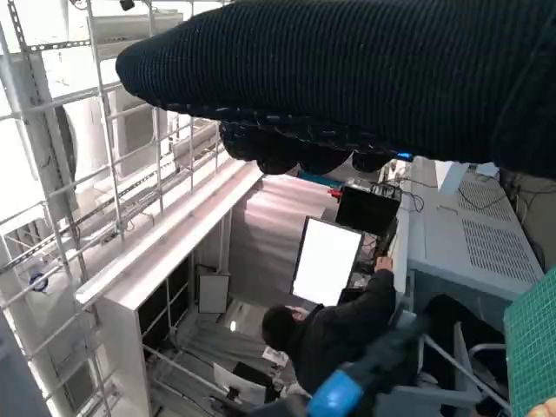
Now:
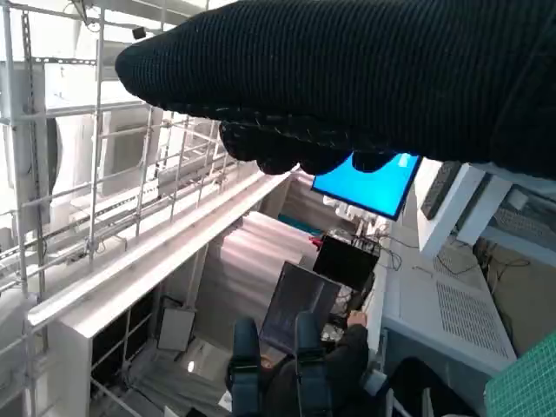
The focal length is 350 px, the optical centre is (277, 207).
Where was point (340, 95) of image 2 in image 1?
on the gripper
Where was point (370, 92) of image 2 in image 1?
on the gripper
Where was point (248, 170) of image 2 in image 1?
hidden
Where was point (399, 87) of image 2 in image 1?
on the gripper
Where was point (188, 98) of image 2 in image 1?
on the gripper
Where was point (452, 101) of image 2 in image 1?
on the gripper
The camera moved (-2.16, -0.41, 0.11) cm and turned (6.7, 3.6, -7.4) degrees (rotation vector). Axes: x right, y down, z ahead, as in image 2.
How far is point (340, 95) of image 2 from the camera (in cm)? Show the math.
In image 1: it moves with the camera, so can't triangulate
Depth ≈ 6.0 cm
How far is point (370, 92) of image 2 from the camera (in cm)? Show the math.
In image 1: it moves with the camera, so can't triangulate
Depth ≈ 5.8 cm
